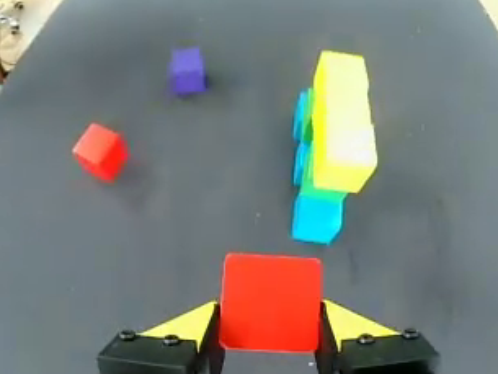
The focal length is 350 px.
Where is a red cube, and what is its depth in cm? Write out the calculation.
Location: (268, 291)
Opposite edges: (220, 300), (321, 305)
Span in the image = √((321 − 220)² + (305 − 300)²) = 101 px
Real span ≈ 3.0 cm
Depth = focal length × real span ÷ span in the image = 350 × 3.0 ÷ 101 = 10.4 cm
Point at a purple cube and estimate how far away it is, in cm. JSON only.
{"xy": [185, 66], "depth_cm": 28.5}
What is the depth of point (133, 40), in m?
0.336
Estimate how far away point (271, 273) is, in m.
0.103
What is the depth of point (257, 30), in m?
0.364
